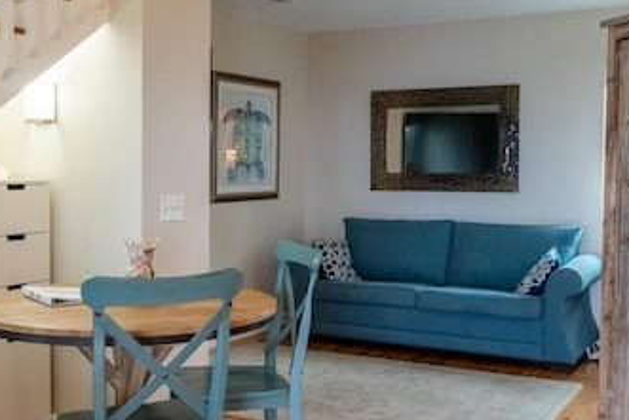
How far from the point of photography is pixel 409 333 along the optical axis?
558 centimetres

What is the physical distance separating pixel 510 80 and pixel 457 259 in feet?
4.44

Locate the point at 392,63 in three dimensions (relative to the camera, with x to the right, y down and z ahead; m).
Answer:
(0.61, -1.15, 6.45)

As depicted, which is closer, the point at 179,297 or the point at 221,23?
the point at 179,297

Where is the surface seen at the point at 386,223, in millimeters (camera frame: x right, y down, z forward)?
(546, 100, 6232)

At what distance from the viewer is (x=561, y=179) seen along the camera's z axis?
5.85 metres

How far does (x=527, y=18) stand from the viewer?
5.90m

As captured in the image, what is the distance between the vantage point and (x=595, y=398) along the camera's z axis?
4.60m

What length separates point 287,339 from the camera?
246 inches

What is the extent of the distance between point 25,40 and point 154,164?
760 millimetres

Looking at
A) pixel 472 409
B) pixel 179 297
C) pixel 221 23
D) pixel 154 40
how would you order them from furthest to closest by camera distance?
pixel 221 23
pixel 472 409
pixel 154 40
pixel 179 297

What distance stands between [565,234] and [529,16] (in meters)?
1.59

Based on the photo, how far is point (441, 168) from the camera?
622cm

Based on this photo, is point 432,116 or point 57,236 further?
point 432,116

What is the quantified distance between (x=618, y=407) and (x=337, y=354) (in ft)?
9.43

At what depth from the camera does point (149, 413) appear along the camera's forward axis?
2686 mm

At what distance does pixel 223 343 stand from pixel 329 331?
3.50m

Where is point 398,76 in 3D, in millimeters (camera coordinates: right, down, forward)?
(654, -1041, 6434)

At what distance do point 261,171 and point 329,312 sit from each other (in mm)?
1201

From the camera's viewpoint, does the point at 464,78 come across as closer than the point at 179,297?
No

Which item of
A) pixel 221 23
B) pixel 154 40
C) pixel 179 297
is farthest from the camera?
pixel 221 23

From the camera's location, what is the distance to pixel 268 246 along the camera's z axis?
638 cm

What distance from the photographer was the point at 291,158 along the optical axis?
6.66 meters
